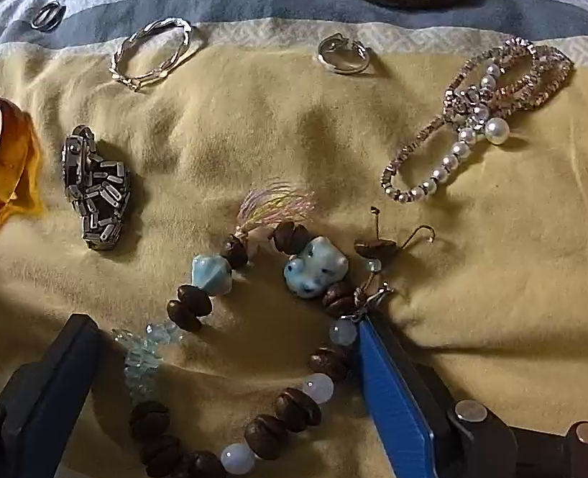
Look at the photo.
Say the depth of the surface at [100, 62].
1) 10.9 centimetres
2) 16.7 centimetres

2)

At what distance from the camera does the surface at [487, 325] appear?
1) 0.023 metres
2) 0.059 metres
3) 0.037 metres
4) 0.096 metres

4)

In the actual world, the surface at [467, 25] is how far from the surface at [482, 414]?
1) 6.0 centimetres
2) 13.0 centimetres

2)

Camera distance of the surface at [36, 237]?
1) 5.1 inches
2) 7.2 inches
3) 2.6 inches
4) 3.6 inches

1)

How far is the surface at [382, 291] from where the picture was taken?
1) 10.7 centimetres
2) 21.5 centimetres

1)

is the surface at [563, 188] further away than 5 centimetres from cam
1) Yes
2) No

1)

